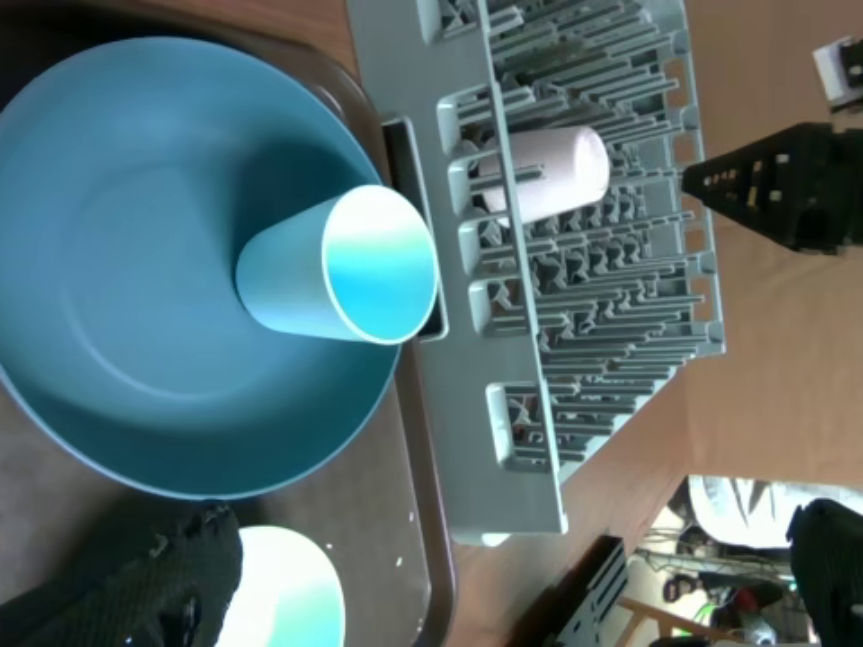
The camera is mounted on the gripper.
required lateral move for the brown tray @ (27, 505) ... left
forward reach from the fingertips to the brown tray ... 0.103 m
